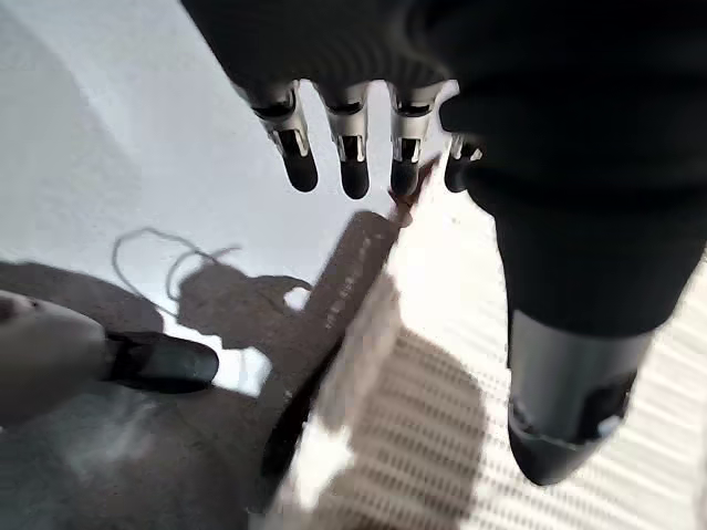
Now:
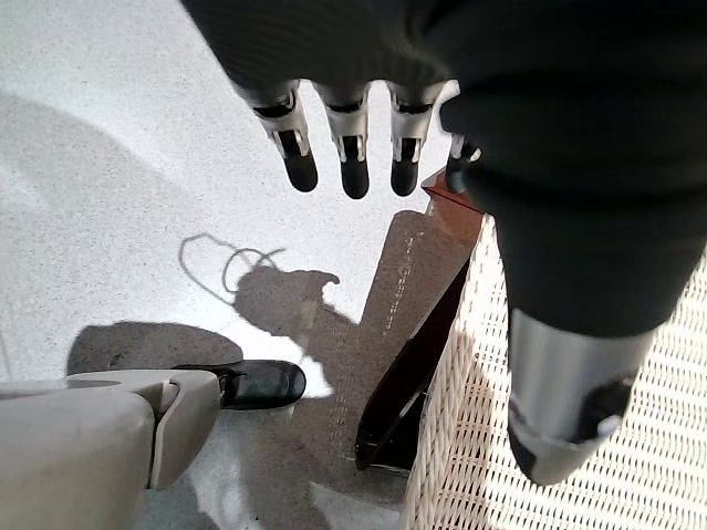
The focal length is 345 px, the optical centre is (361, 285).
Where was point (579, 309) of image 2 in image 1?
on the gripper
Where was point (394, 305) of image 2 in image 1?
[338, 305]
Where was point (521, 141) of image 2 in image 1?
on the gripper
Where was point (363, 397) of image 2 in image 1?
[284, 397]
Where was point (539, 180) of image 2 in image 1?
on the gripper
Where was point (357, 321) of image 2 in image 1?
[294, 314]
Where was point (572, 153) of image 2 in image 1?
on the gripper
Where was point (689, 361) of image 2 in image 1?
hidden
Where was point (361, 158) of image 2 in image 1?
on the gripper
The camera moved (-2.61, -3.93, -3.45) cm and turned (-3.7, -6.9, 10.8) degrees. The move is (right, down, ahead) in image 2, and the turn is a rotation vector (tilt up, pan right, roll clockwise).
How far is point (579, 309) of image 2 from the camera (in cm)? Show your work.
In image 1: it moves with the camera, so can't triangulate
Depth by eye ≈ 6.2 cm
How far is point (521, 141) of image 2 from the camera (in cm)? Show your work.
In image 1: it moves with the camera, so can't triangulate
Depth by eye ≈ 5.2 cm
